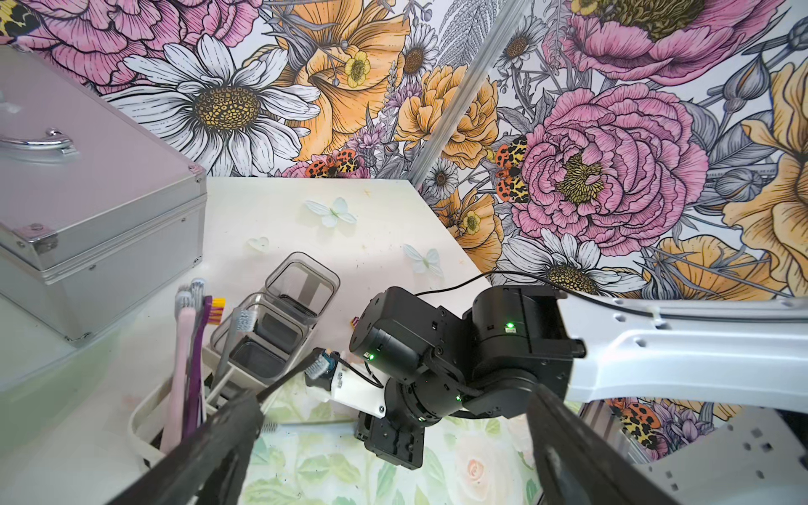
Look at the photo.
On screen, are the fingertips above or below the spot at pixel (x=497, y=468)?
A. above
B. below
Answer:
A
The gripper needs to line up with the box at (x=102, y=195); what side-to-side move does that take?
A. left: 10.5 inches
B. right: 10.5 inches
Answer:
A
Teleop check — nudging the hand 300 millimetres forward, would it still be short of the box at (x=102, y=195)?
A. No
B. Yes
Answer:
A
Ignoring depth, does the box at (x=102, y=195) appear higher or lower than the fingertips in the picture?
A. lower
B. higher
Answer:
B
